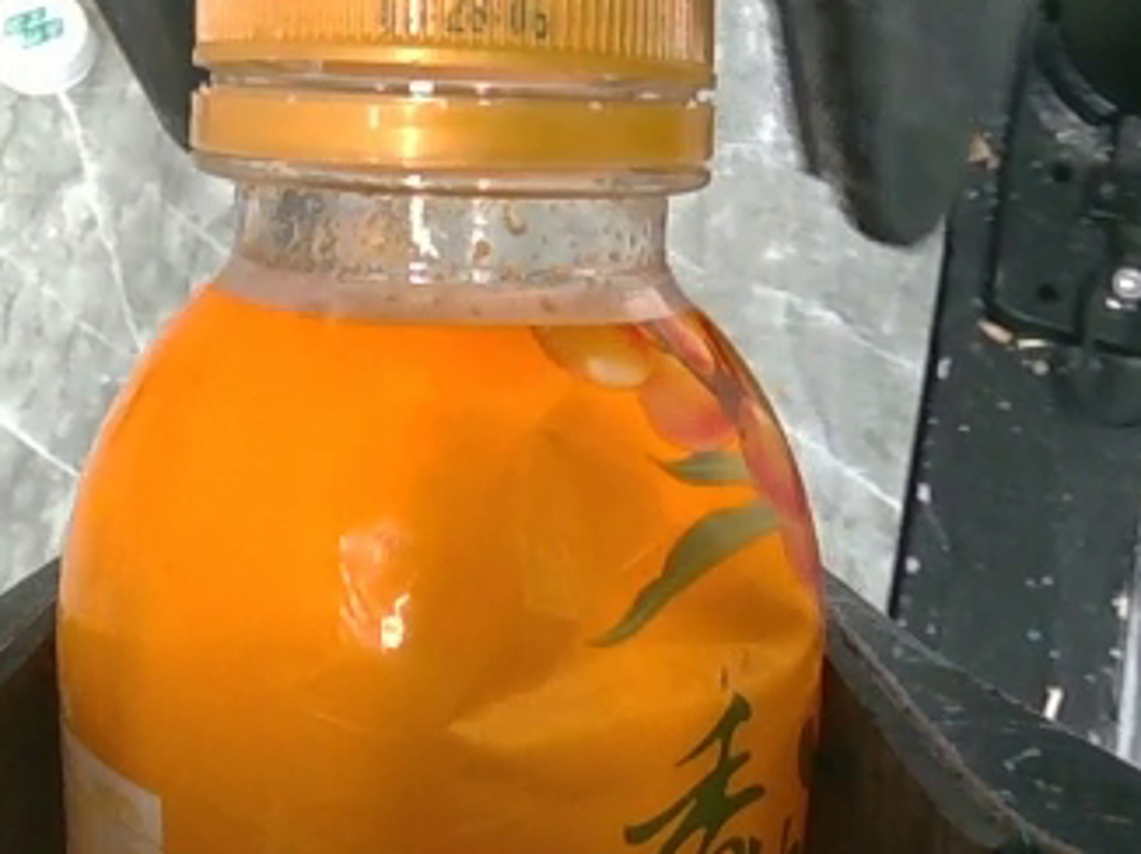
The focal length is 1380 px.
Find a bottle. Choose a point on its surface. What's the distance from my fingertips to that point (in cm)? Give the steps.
Where the fingertips would meet: at (462, 567), depth: about 14.9 cm
Bottle: at (439, 624), depth: about 8.7 cm
Forward = object depth - fingertip depth = 8.7 - 14.9 = -6.2 cm
Right of the fingertips: about 0.1 cm
Down from the fingertips: about -0.4 cm
Straight-line distance = sqrt(forward^2 + right^2 + down^2) = sqrt((-6.2)^2 + 0.1^2 + (-0.4)^2) = 6.2 cm
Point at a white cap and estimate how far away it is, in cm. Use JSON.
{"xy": [36, 26], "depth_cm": 39.7}
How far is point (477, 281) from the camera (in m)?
0.093
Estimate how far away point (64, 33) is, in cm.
39.7
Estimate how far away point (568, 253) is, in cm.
9.5
